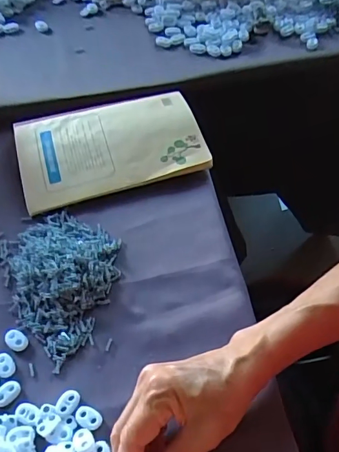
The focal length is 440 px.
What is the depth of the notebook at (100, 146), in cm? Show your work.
Edge pixels: (19, 171), (197, 123)
Real size ~ 21.5 cm
Apparent size = sqrt((197 - 19)**2 + (171 - 123)**2) = 184 px
Depth = focal length * real size / apparent size = 440 * 21.5 / 184 = 51.4 cm
